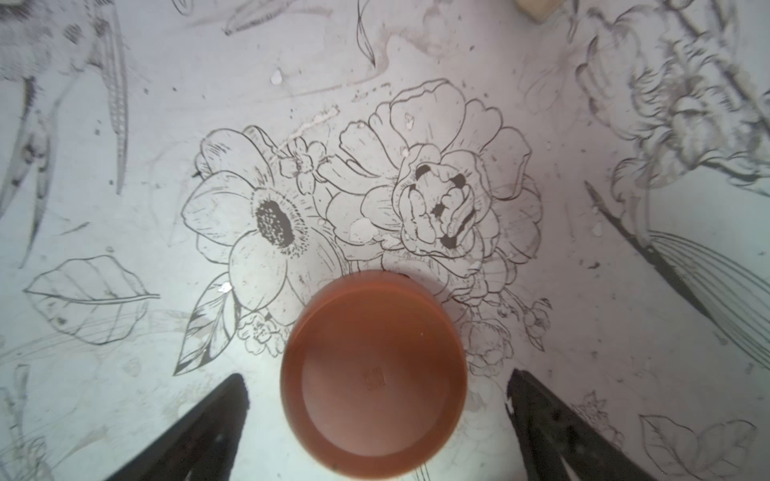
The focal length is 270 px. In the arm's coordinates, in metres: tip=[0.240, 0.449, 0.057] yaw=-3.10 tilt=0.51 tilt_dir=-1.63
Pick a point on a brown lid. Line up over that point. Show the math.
Brown lid: at (373, 375)
Going straight down, the gripper lands at: (377, 363)
Offset right in the image ~ -0.001 m
Offset up in the image ~ -0.005 m
Image right, in the arm's axes = (cos(yaw), sin(yaw)) = (cos(-3.10), sin(-3.10)) = (-0.999, -0.042)
Image up, in the arm's axes = (-sin(yaw), cos(yaw)) = (0.042, -0.999)
Move = offset right * image right + offset up * image up = -0.001 * (-0.999, -0.042) + (-0.005) * (0.042, -0.999) = (0.001, 0.005) m
Target = tip + move = (0.240, 0.449) + (0.001, 0.005) = (0.241, 0.454) m
Distance to move = sqrt(0.001**2 + 0.005**2) = 0.005 m
Already lined up (within 0.02 m)? 0.005 < 0.02, so yes
